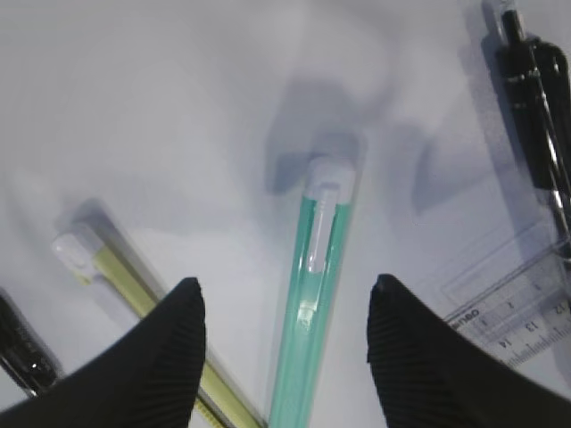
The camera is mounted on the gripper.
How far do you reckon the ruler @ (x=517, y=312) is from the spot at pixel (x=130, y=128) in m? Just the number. 0.143
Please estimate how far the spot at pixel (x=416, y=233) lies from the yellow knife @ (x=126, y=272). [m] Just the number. 0.107
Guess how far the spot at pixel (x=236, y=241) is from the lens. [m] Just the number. 0.161
